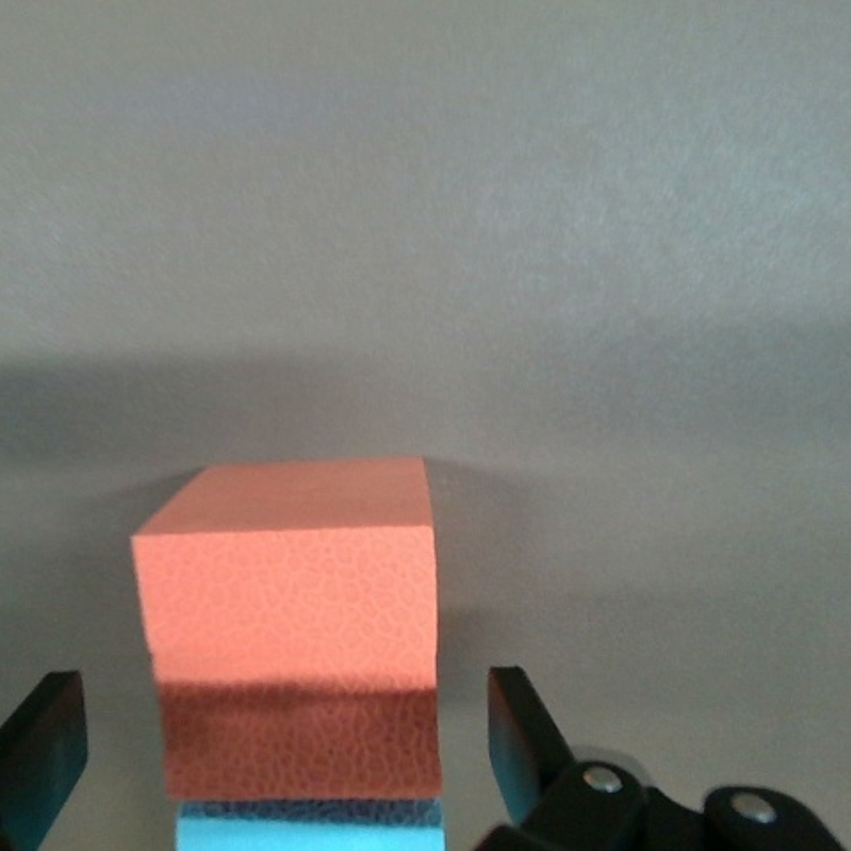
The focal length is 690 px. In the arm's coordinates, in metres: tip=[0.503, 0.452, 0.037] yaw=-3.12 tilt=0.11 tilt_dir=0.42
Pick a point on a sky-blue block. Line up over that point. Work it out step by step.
Sky-blue block: pixel (210, 825)
Going straight down, the gripper lands at: (288, 678)
Gap right in the picture ≈ -0.014 m
Gap up in the picture ≈ -0.023 m
Picture right, in the arm's axes = (cos(yaw), sin(yaw)) = (cos(-3.12), sin(-3.12)) = (-1.000, -0.022)
Picture up, in the arm's axes = (-sin(yaw), cos(yaw)) = (0.022, -1.000)
Move = gap right * picture right + gap up * picture up = -0.014 * (-1.000, -0.022) + (-0.023) * (0.022, -1.000) = (0.013, 0.023) m
Goal = tip + move = (0.503, 0.452) + (0.013, 0.023) = (0.516, 0.475) m
Length of the move = sqrt(0.013^2 + 0.023^2) = 0.026 m
Lined up to begin with (within 0.02 m)? 0.026 >= 0.02, so no
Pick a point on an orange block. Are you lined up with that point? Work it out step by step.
Orange block: pixel (288, 575)
Going straight down, the gripper lands at: (288, 678)
Gap right in the picture ≈ 0.005 m
Gap up in the picture ≈ 0.036 m
Picture right, in the arm's axes = (cos(yaw), sin(yaw)) = (cos(-3.12), sin(-3.12)) = (-1.000, -0.022)
Picture up, in the arm's axes = (-sin(yaw), cos(yaw)) = (0.022, -1.000)
Move = gap right * picture right + gap up * picture up = 0.005 * (-1.000, -0.022) + 0.036 * (0.022, -1.000) = (-0.004, -0.036) m
Goal = tip + move = (0.503, 0.452) + (-0.004, -0.036) = (0.499, 0.416) m
Length of the move = sqrt((-0.004)^2 + (-0.036)^2) = 0.036 m
Lined up (within 0.02 m)? 0.036 >= 0.02, so no
